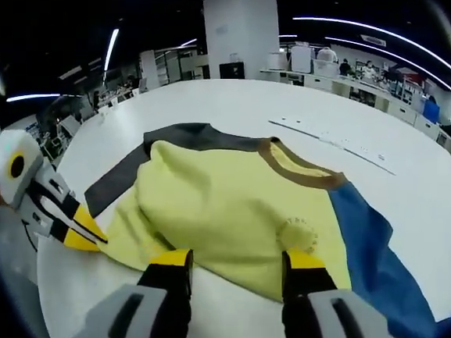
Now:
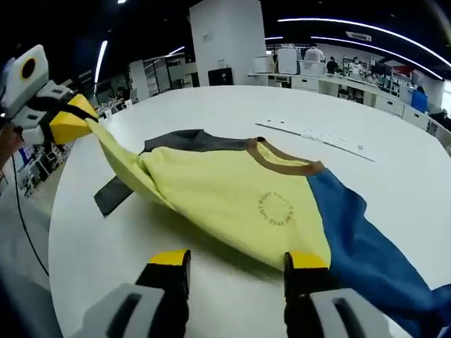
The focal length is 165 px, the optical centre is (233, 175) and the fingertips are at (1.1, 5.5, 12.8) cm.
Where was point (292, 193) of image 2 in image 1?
[311, 211]
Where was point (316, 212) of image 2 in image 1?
[339, 237]
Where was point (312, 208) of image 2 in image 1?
[334, 232]
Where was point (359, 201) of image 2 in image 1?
[384, 226]
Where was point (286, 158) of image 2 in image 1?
[304, 166]
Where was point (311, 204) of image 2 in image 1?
[333, 227]
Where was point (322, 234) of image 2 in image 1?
[344, 265]
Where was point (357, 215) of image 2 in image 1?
[382, 242]
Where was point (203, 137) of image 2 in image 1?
[209, 133]
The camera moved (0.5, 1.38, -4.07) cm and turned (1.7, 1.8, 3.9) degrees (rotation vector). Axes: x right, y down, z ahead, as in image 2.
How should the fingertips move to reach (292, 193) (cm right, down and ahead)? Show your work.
In image 1: (311, 211)
Lens distortion: too large to triangulate
Depth by eye ≈ 19.1 cm
Right of the camera ≈ 7.1 cm
Down from the camera ≈ 2.2 cm
Offset = (right, down, depth) − fingertips = (7.1, 2.2, 19.1) − (1.1, 5.5, 12.8) = (6.0, -3.3, 6.3) cm
If I closed now, would that point be between the fingertips? no
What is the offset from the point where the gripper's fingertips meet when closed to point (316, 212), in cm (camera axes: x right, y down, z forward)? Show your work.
In image 1: (339, 237)
Lens distortion: too large to triangulate
Depth by eye ≈ 16.4 cm
Right of the camera ≈ 9.2 cm
Down from the camera ≈ 4.1 cm
Offset = (right, down, depth) − fingertips = (9.2, 4.1, 16.4) − (1.1, 5.5, 12.8) = (8.1, -1.4, 3.6) cm
If I closed now, would that point be between the fingertips? no
